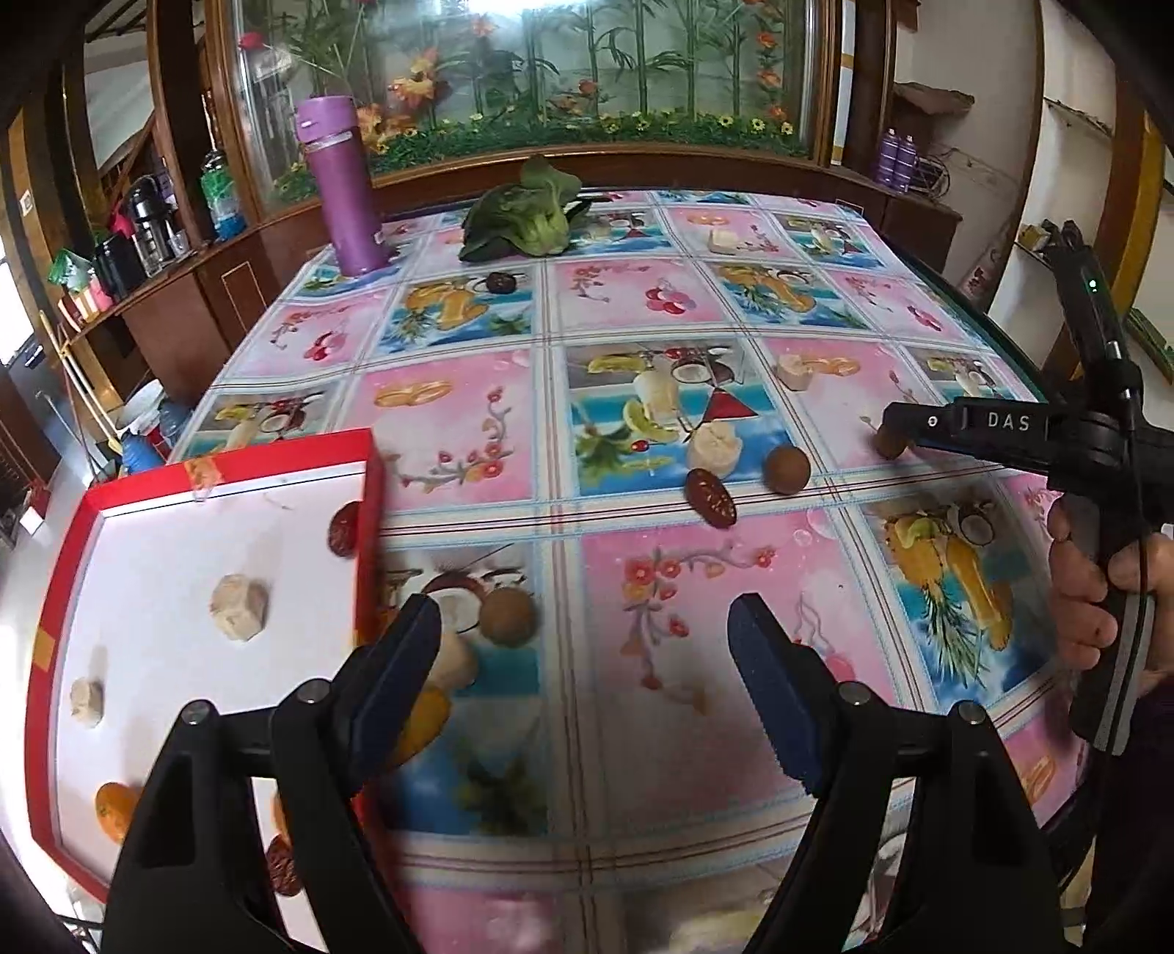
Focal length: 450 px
how far away is the date at x=711, y=497 from the red tray at x=227, y=468
In mm, please. Number only.
262

how far away is the brown round fruit at x=507, y=617 from the bok choy at x=525, y=217
In mm, please. Number only.
366

Hey, how wide's the brown round fruit? In mm, please. Number only.
23

Which is at a greater distance from the camera, the purple bottle or the red tray?
purple bottle

I'd like the distance from the camera to the bok choy. In mm, please. Number only.
369

